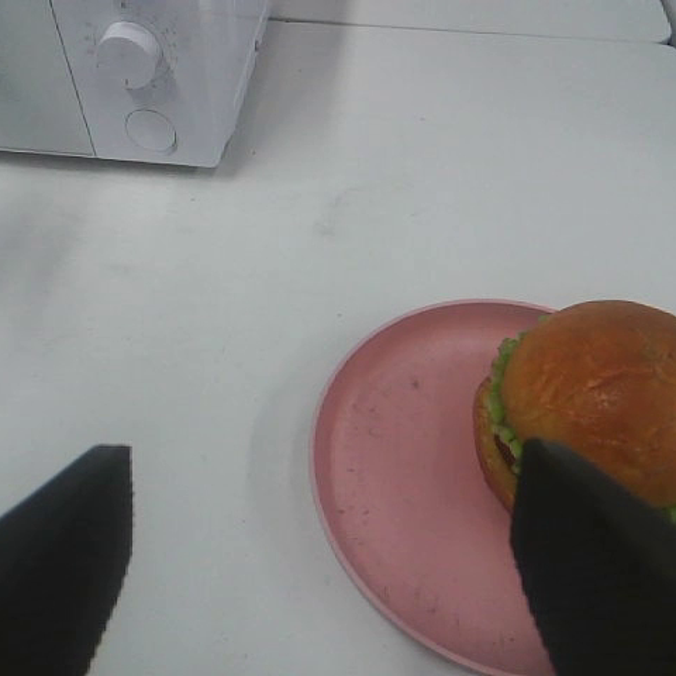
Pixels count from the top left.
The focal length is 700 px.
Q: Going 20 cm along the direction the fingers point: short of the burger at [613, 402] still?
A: nope
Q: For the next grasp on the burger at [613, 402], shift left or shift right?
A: right
